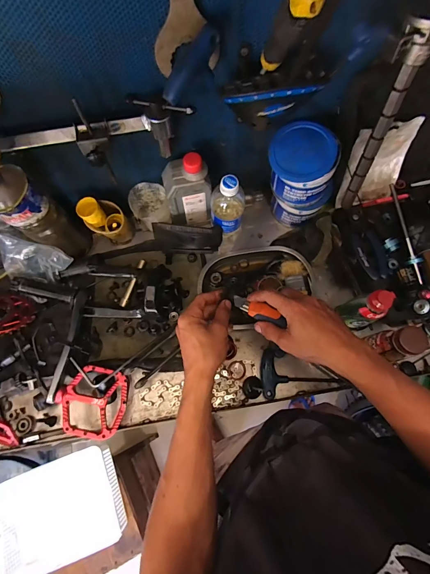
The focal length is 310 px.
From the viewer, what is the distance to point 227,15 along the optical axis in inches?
13.47

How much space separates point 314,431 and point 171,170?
477 mm

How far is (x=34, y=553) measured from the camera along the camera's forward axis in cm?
91.6

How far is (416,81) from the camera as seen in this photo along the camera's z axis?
0.43m

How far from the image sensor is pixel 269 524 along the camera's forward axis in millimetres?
311

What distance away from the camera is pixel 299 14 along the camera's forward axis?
0.831ft

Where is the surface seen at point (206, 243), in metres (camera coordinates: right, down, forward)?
(-0.017, -0.087, 0.615)

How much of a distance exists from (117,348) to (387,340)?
0.47m

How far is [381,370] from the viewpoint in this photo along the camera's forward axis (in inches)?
14.54

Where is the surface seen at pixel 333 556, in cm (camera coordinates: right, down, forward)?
(9.4, 21.3, 24.5)

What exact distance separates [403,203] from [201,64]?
452mm

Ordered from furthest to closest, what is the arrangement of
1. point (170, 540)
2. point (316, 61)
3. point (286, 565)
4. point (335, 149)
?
point (335, 149), point (316, 61), point (170, 540), point (286, 565)

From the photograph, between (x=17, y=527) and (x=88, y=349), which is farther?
(x=17, y=527)

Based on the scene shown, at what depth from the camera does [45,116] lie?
0.43m

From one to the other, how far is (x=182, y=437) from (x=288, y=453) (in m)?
0.14

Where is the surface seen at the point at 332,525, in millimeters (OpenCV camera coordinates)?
(104, 211, 274)

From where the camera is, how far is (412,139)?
0.51 m

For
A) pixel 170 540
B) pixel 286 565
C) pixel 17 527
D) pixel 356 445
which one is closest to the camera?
pixel 286 565

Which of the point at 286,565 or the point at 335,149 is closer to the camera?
the point at 286,565

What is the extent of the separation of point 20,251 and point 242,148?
430 mm

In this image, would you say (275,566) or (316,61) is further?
(316,61)

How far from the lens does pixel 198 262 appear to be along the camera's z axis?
632 mm

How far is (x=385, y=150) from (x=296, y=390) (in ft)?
1.45
